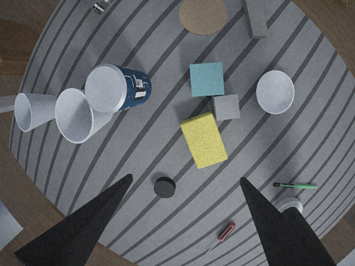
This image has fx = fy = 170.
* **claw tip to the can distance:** 13 cm
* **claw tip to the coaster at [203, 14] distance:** 28 cm
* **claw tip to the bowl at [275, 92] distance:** 25 cm
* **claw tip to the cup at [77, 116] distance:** 27 cm
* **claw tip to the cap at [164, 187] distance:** 21 cm
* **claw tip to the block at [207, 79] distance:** 16 cm
